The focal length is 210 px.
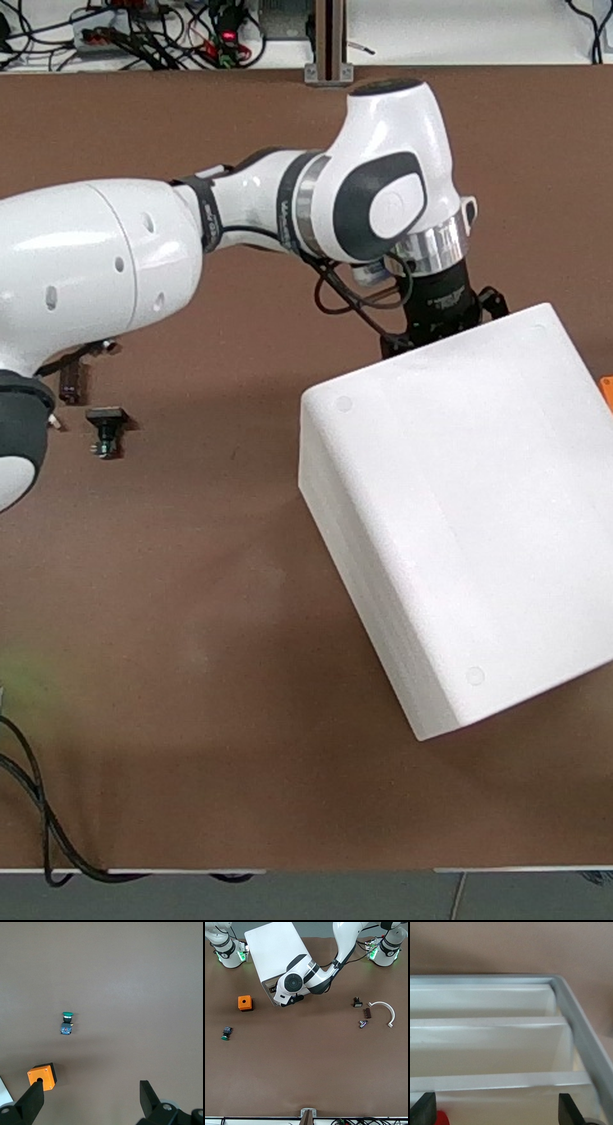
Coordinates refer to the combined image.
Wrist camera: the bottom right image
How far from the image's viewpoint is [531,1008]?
10.81 inches

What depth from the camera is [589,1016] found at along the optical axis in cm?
32.3

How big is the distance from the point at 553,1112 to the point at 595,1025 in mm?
197

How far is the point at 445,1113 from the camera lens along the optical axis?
0.172 m

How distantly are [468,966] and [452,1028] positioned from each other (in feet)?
0.311

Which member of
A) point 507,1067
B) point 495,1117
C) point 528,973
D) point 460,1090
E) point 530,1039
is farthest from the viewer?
point 528,973

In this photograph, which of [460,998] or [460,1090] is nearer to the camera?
[460,1090]

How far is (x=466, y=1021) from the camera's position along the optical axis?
0.203 m

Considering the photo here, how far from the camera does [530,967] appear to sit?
26.3cm

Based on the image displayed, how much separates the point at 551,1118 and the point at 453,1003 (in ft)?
0.568

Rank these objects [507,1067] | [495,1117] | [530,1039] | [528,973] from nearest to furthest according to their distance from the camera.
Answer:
[495,1117], [530,1039], [507,1067], [528,973]

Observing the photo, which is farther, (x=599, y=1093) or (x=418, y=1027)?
(x=418, y=1027)

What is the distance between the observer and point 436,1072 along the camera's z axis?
9.62 inches

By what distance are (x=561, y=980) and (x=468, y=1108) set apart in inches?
7.23

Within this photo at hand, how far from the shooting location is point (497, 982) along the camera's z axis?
0.258m

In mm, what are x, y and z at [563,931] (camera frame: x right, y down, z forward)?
(59, -104, 236)

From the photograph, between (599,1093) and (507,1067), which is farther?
(507,1067)

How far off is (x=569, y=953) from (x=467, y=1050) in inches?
6.57

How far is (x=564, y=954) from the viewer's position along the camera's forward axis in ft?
0.834

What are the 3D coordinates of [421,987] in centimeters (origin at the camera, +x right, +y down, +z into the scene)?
(-10.6, -4.3, 24.5)

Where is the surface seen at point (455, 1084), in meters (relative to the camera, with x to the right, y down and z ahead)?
(-0.041, 0.045, 0.151)

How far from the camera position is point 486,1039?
213 mm

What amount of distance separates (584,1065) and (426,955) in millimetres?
211
